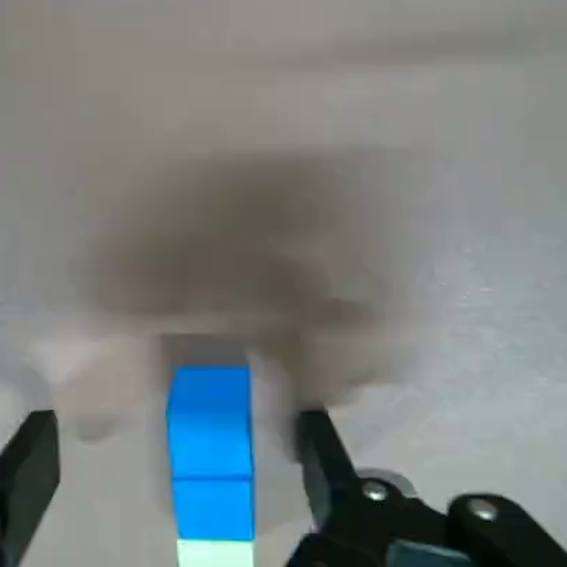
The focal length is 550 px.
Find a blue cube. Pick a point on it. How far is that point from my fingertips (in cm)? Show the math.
Where the fingertips would meet: pixel (182, 423), depth ≈ 15.6 cm
Blue cube: pixel (212, 435), depth ≈ 12.0 cm
Ahead = object depth − fingertip depth = 12.0 − 15.6 = -3.6 cm
Right of the fingertips ≈ 0.9 cm
Down from the fingertips ≈ -0.9 cm
Straight-line distance = √(ahead² + right² + down²) = √((-3.6)² + 0.9² + (-0.9)²) = 3.8 cm
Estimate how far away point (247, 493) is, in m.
0.123
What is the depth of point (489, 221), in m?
0.128
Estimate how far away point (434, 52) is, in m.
0.119
